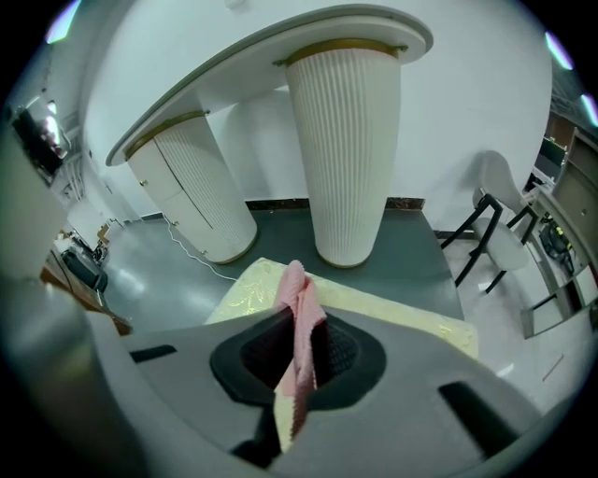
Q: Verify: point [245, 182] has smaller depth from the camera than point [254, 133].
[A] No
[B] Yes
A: A
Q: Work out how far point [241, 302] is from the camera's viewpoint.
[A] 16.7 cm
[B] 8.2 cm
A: A
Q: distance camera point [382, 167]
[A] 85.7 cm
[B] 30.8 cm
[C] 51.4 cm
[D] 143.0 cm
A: B
